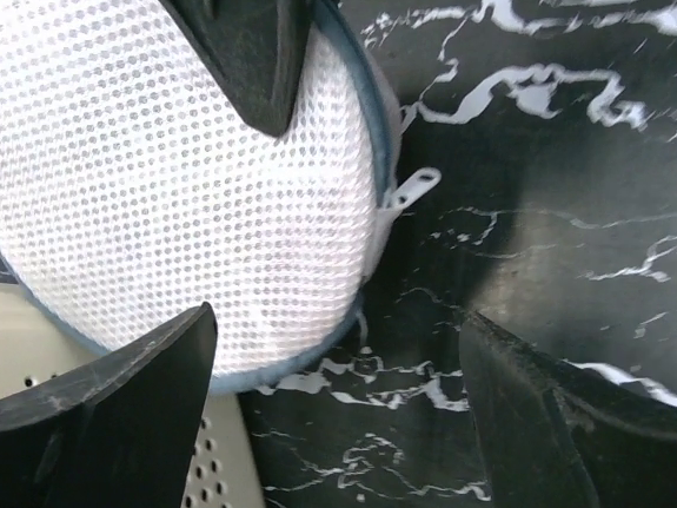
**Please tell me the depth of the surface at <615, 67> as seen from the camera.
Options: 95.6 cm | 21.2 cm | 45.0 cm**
21.2 cm

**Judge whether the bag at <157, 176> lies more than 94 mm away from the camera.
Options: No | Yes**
Yes

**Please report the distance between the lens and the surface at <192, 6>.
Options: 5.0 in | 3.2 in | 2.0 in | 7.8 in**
5.0 in

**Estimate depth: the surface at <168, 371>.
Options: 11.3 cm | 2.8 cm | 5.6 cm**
11.3 cm

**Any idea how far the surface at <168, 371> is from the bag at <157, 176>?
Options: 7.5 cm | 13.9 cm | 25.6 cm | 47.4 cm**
7.5 cm

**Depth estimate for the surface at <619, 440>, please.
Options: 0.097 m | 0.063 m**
0.063 m

